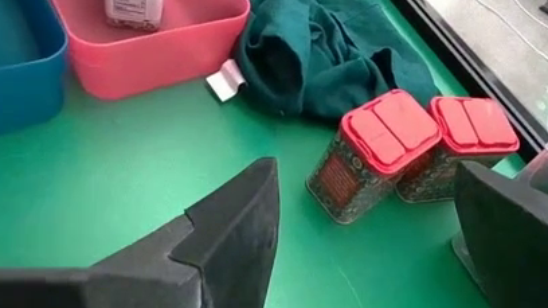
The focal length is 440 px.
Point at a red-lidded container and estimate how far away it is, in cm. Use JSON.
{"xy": [388, 132], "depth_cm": 28.0}
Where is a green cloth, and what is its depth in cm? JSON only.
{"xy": [327, 57], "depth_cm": 37.3}
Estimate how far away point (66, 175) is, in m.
0.277
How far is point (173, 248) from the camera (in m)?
0.063
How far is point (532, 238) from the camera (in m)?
0.073
